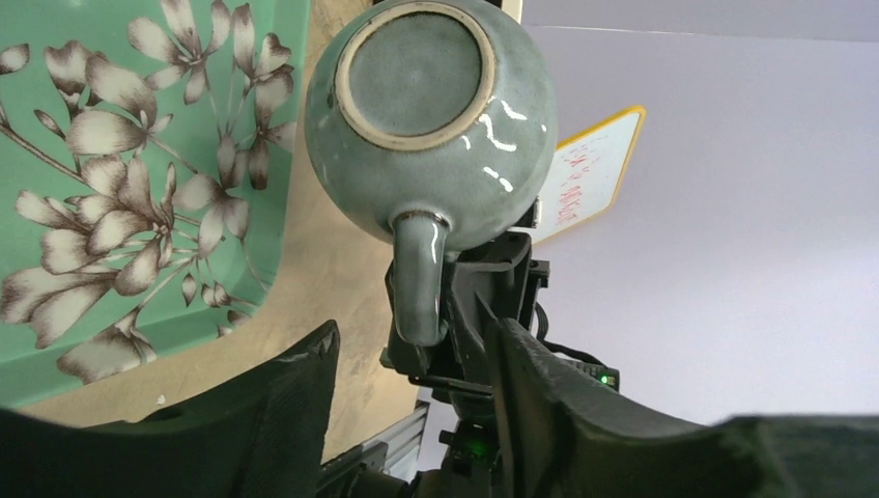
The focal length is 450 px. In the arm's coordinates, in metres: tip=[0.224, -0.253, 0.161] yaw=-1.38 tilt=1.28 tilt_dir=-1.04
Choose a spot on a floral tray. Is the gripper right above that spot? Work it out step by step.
Floral tray: at (150, 83)
Where the gripper would land: (93, 260)
Offset right in the image ≈ 0.049 m
Offset up in the image ≈ 0.064 m
Image right, in the arm's axes = (cos(yaw), sin(yaw)) = (cos(-1.38), sin(-1.38)) = (0.190, -0.982)
Image up, in the arm's axes = (-sin(yaw), cos(yaw)) = (0.982, 0.190)
Move = offset right * image right + offset up * image up = 0.049 * (0.190, -0.982) + 0.064 * (0.982, 0.190) = (0.072, -0.036) m
Target = tip + move = (0.224, -0.253) + (0.072, -0.036) = (0.296, -0.289) m
Length of the move = sqrt(0.072^2 + (-0.036)^2) = 0.080 m
Lined up (within 0.02 m)? 0.080 >= 0.02, so no
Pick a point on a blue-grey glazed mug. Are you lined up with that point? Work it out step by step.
Blue-grey glazed mug: at (431, 98)
Where the gripper would land: (93, 260)
Offset right in the image ≈ 0.043 m
Offset up in the image ≈ 0.066 m
Image right, in the arm's axes = (cos(yaw), sin(yaw)) = (cos(-1.38), sin(-1.38)) = (0.190, -0.982)
Image up, in the arm's axes = (-sin(yaw), cos(yaw)) = (0.982, 0.190)
Move = offset right * image right + offset up * image up = 0.043 * (0.190, -0.982) + 0.066 * (0.982, 0.190) = (0.073, -0.030) m
Target = tip + move = (0.224, -0.253) + (0.073, -0.030) = (0.297, -0.283) m
Length of the move = sqrt(0.073^2 + (-0.030)^2) = 0.079 m
Lined up (within 0.02 m)? 0.079 >= 0.02, so no
